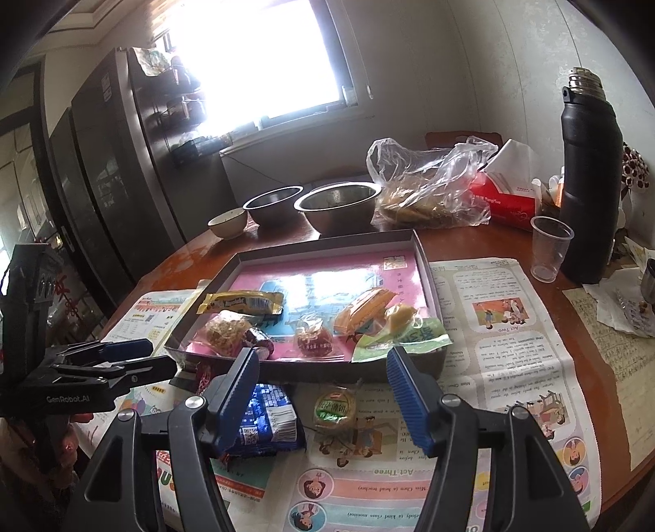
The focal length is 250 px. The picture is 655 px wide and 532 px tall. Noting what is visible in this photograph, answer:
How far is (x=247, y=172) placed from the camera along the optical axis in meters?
1.366

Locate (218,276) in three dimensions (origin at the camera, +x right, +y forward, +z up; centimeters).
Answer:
(-17.1, 38.0, 1.6)

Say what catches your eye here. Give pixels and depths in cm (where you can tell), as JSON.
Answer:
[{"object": "black flask", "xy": [590, 180]}, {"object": "orange pack", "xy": [362, 309], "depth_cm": 25.0}, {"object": "shallow grey box", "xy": [362, 273], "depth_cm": 34.5}, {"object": "small green round snack", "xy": [335, 409], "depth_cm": 17.5}, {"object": "yellow Alpenliebe pack", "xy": [241, 303], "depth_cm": 30.9}, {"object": "red tissue box", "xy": [504, 201], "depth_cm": 35.9}]

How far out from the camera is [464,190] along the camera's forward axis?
1.059ft

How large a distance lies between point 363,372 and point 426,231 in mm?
323

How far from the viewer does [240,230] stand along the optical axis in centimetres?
62.8

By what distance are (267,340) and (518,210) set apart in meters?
0.459

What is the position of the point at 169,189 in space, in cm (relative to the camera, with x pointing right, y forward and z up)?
(-69.2, 90.6, 43.3)

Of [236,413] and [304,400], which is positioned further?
[304,400]

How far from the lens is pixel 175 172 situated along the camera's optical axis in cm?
92.6

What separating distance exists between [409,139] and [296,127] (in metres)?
0.639

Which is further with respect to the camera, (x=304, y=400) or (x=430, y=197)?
(x=430, y=197)

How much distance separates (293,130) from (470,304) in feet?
4.445

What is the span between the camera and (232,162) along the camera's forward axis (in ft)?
4.352

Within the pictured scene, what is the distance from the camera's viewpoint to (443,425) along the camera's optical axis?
0.066 meters

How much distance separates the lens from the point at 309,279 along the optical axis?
36.1cm

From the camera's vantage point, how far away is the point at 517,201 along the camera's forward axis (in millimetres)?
337

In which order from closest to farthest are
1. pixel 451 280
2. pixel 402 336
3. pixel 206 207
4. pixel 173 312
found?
pixel 402 336 → pixel 451 280 → pixel 173 312 → pixel 206 207
